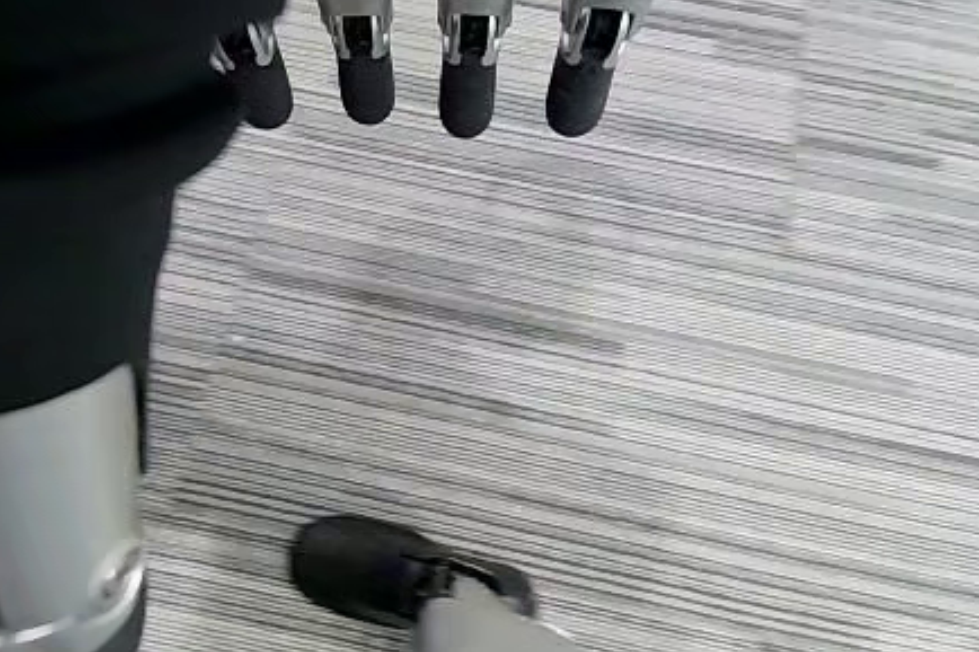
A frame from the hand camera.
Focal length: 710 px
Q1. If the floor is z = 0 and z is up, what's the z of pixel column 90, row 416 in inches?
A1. It's 19.6 inches up.

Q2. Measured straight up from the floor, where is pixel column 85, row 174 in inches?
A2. It's 20.4 inches up.

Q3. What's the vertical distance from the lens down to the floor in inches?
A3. The camera is at 22.4 inches.

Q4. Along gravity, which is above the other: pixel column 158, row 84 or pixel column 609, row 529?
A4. It's pixel column 158, row 84.

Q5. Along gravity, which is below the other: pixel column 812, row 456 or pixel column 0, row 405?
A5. Pixel column 812, row 456 is lower.

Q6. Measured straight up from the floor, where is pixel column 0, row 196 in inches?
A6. It's 20.5 inches up.

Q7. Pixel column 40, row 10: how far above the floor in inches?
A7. Its height is 20.8 inches.

